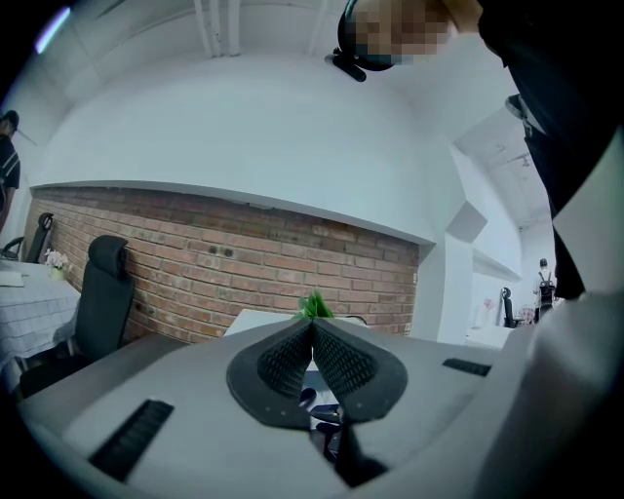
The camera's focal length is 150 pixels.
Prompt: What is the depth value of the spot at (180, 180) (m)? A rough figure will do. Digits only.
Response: 0.44

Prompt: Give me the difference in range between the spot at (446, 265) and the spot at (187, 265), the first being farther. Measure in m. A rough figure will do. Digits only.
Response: 0.11

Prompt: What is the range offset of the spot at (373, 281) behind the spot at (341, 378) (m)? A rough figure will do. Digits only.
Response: 0.66

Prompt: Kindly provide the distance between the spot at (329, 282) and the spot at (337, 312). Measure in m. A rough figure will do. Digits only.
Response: 0.15

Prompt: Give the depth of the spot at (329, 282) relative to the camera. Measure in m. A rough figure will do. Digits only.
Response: 0.67

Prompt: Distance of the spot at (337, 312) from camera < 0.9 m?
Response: Yes.

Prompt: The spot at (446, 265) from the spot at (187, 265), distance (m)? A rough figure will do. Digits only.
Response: 1.29

